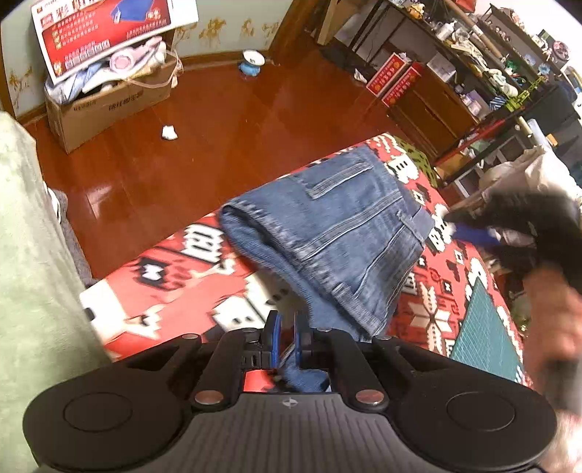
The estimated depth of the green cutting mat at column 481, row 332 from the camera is 357 mm.
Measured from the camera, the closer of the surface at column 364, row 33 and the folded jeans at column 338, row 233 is the folded jeans at column 338, row 233.
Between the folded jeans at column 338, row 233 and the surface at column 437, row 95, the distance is 1659 mm.
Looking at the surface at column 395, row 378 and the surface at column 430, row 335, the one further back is the surface at column 430, row 335.
